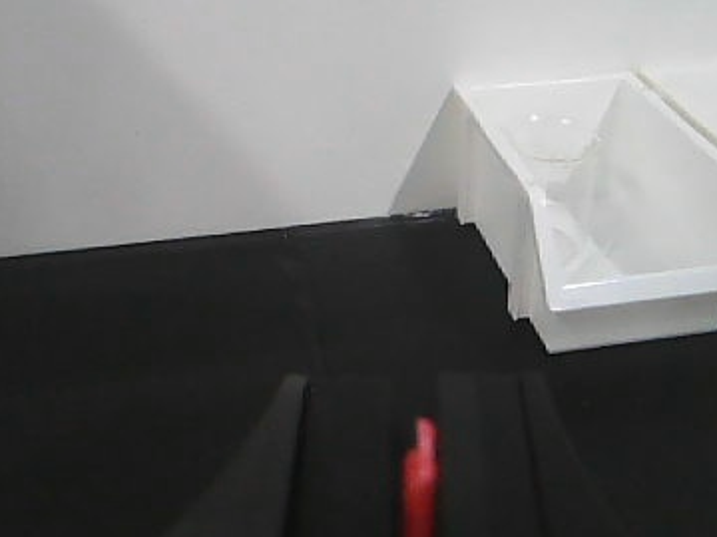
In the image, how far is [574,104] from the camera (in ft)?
2.553

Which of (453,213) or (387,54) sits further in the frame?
(453,213)

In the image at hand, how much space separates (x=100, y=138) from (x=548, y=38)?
352 millimetres

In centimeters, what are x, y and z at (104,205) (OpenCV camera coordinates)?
(-19.4, -4.9, 76.5)

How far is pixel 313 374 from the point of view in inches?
25.49

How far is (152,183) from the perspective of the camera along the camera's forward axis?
76.2 cm

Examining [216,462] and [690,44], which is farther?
[690,44]

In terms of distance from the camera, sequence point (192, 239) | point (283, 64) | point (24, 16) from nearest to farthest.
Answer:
point (24, 16) → point (283, 64) → point (192, 239)

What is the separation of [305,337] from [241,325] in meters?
0.047

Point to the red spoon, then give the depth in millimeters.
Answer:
(421, 504), 92 millimeters

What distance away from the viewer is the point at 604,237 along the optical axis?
764 mm

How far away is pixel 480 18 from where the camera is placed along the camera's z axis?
0.739 meters

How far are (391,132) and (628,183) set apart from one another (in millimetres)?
190

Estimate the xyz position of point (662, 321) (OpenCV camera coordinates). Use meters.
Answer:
(0.204, 0.036, 0.654)

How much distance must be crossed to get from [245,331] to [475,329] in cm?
15.8

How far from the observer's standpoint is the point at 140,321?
0.698 m

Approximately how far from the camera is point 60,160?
73.8cm

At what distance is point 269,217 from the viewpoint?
2.619 ft
